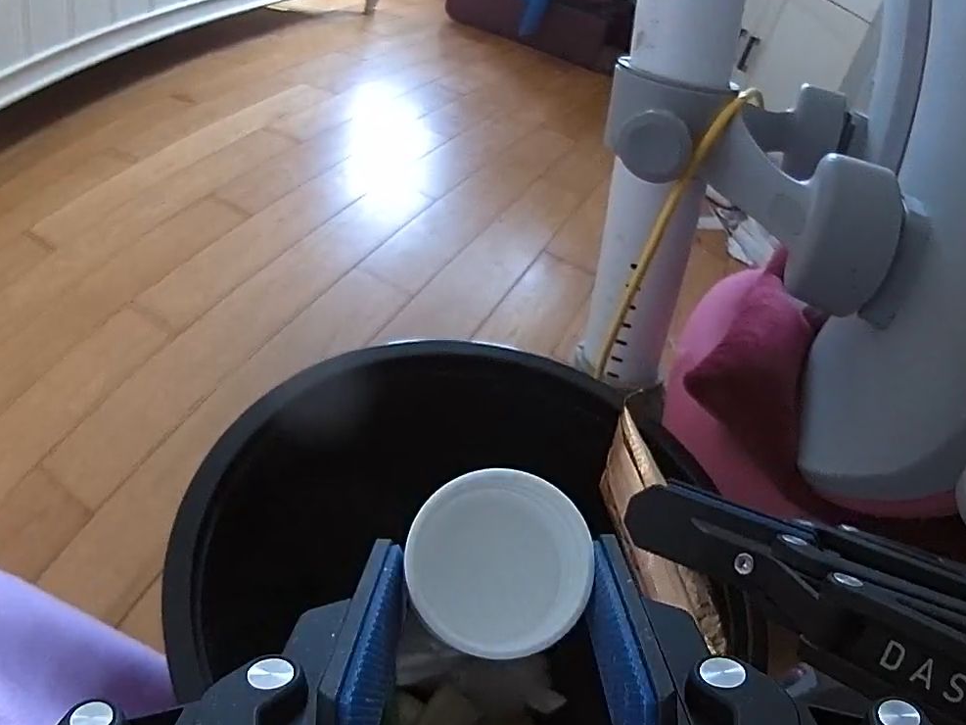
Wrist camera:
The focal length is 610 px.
width check, the white round plastic cap at <495, 547> vs 19 millimeters: is it wider -> Yes
The white round plastic cap at <495, 547> and the black round trash bin at <333, 462>: which of them is farther from the lens? -> The black round trash bin
